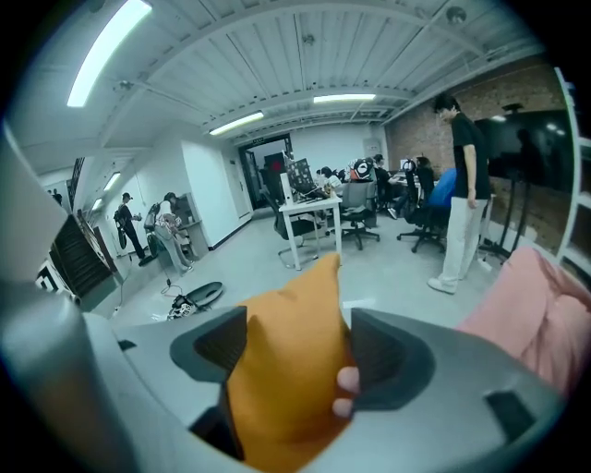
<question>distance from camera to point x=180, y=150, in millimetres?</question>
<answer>2014 millimetres</answer>
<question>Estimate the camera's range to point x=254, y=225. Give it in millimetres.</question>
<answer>3975 millimetres</answer>
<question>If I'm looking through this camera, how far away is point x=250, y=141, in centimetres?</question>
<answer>392.2 centimetres</answer>
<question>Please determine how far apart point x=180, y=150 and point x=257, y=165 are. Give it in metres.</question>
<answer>2.928 metres</answer>
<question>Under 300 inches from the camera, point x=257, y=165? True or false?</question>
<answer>true</answer>
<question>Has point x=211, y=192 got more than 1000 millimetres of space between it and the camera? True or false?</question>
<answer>true</answer>
